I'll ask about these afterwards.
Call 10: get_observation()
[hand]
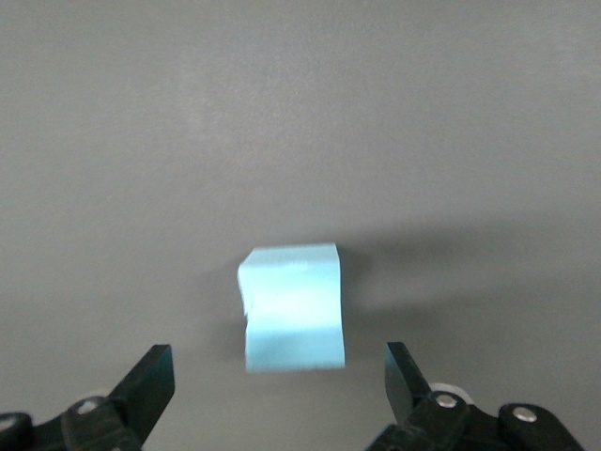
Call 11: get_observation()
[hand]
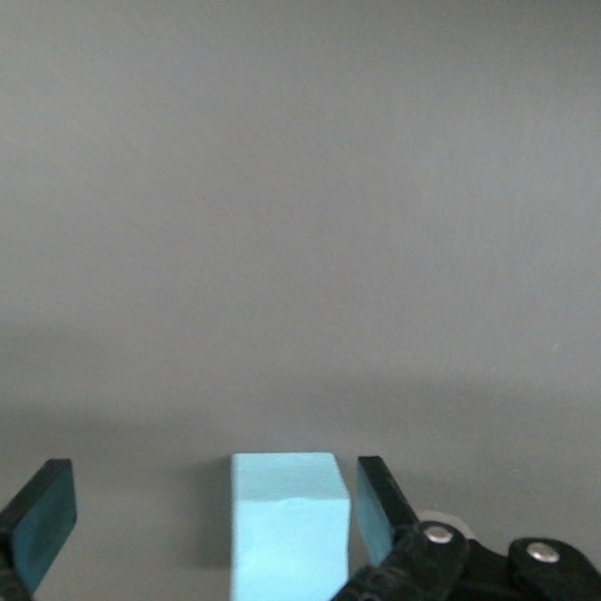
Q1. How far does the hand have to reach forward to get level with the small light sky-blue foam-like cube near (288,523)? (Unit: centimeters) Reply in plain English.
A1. 8.7 centimeters from the fingertips.

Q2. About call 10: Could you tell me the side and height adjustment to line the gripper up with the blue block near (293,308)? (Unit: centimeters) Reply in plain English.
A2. I'd say 0.5 centimeters right and 1.3 centimeters up.

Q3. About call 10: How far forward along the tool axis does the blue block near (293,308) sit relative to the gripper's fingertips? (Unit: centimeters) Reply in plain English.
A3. The blue block near (293,308): 4.6 centimeters.

